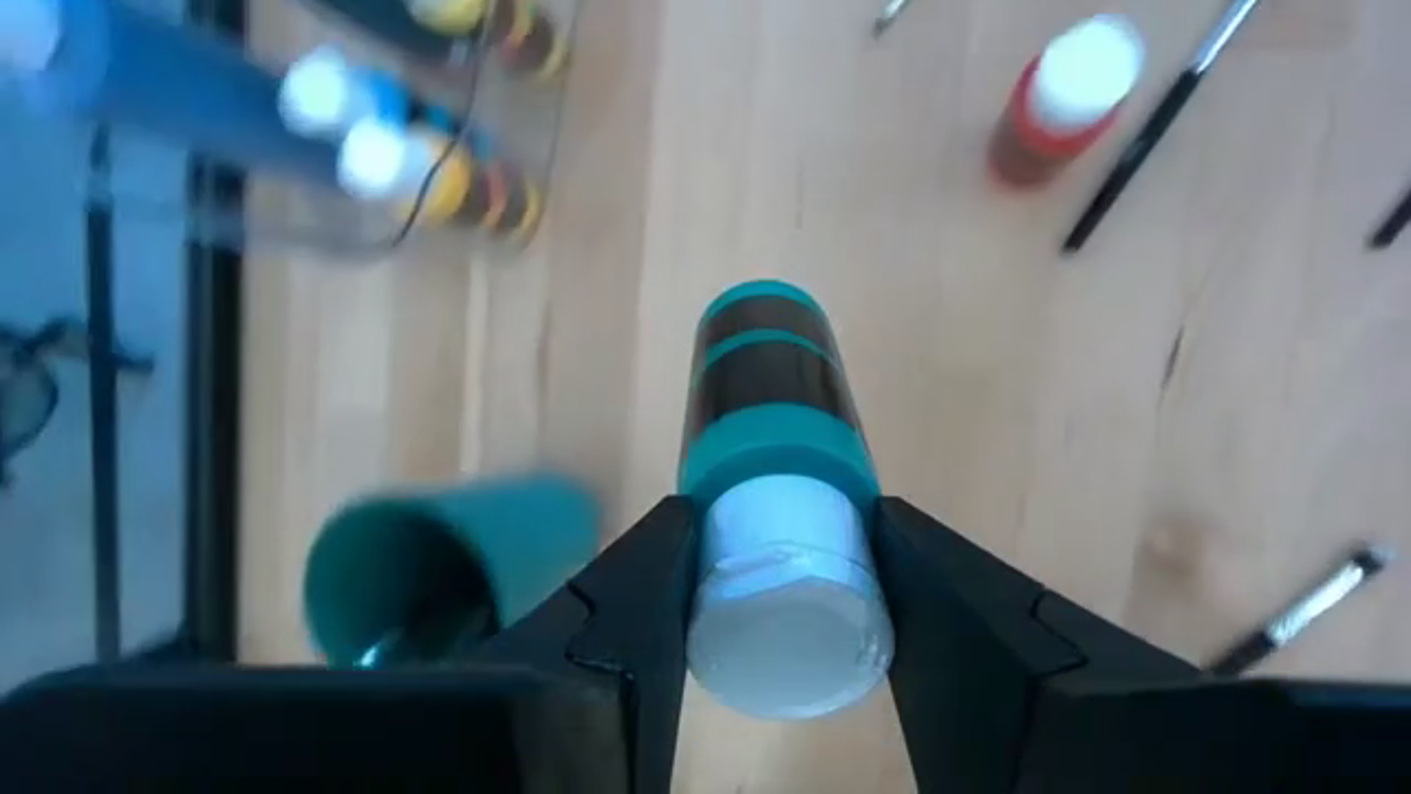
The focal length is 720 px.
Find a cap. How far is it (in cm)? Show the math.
Pixel: (790, 625)
Opposite edges: (789, 475), (789, 717)
Size in the image = 717 - 475 = 242 px
Actual size ≈ 3.2 cm
Depth = focal length · actual size / size in the image = 720 · 3.2 / 242 = 9.5 cm
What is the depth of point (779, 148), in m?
0.329
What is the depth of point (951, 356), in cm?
31.9
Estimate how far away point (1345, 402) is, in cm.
28.5
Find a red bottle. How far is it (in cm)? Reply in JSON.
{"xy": [1081, 76], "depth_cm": 20.9}
